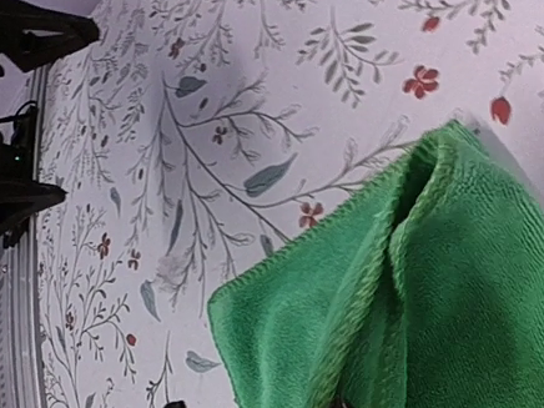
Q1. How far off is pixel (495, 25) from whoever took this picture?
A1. Close to 15.7 centimetres.

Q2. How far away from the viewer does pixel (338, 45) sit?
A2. Looks like 21.0 centimetres.

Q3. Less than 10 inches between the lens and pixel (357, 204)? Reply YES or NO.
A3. YES

